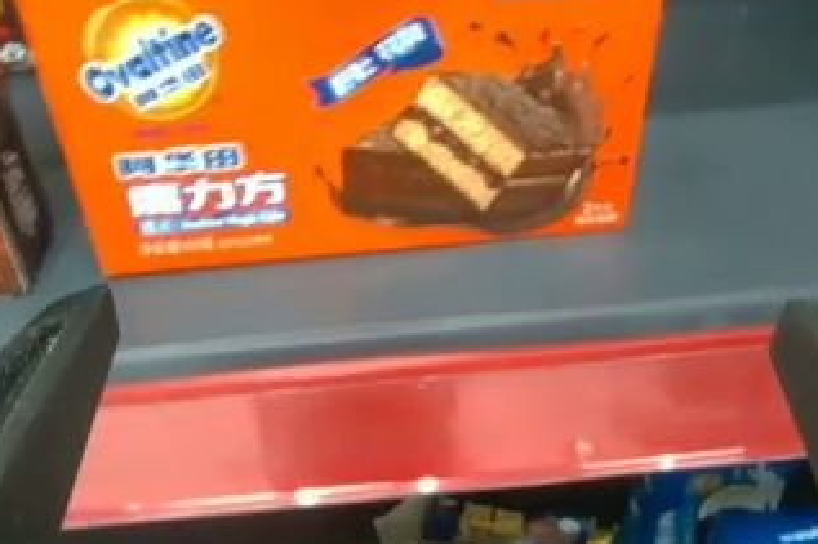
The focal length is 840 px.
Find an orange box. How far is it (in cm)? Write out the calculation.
Pixel: (344, 73)
Endpoints: (48, 99), (654, 43)
Span in pixels = √((654 - 48)² + (99 - 43)²) = 609 px
Actual span ≈ 17.3 cm
Distance from the camera = focal length × actual span / span in pixels = 840 × 17.3 / 609 = 23.9 cm
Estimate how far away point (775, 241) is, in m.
0.271
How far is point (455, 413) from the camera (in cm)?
24.0
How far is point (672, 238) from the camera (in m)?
0.274
